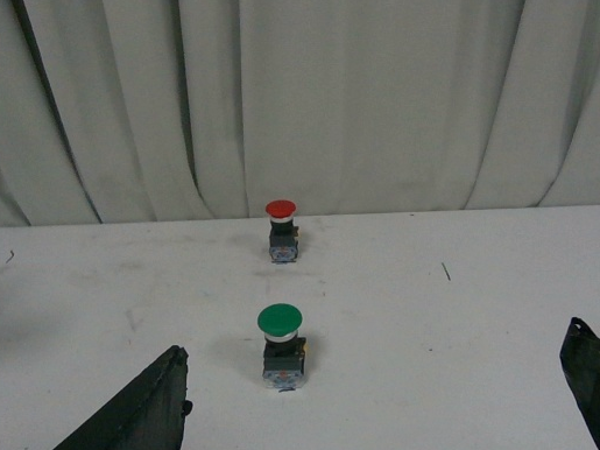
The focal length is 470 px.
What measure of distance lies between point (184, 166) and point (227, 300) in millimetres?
214

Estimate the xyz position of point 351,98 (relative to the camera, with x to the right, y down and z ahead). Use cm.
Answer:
(6.7, -16.3, 60.2)

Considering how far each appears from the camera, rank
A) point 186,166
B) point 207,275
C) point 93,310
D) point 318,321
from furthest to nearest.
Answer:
point 186,166, point 207,275, point 93,310, point 318,321

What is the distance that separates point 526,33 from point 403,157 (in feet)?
0.688

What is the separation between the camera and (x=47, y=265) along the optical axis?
624 millimetres

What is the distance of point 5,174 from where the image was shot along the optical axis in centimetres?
66.5

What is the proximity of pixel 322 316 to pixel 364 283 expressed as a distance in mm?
77

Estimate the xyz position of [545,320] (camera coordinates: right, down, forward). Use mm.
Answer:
(265, 102, 483)

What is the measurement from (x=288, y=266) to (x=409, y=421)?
263 millimetres

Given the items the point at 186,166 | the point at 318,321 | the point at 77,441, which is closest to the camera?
the point at 77,441

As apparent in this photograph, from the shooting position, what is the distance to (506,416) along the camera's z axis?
14.96 inches

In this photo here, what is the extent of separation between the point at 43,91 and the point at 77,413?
41.3 centimetres

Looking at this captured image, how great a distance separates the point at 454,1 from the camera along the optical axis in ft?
1.751

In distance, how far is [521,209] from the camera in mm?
701

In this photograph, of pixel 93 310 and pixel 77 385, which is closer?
pixel 77 385

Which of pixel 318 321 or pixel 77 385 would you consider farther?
pixel 318 321

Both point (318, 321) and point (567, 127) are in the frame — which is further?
point (567, 127)

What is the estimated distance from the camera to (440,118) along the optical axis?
611mm

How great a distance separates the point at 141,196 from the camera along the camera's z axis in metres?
0.690

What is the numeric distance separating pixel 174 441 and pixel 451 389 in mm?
372

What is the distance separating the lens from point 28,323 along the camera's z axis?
52.2 centimetres

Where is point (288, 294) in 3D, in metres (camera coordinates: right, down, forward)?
(-0.013, 0.082, 0.545)

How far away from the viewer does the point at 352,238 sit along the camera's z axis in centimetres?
64.7
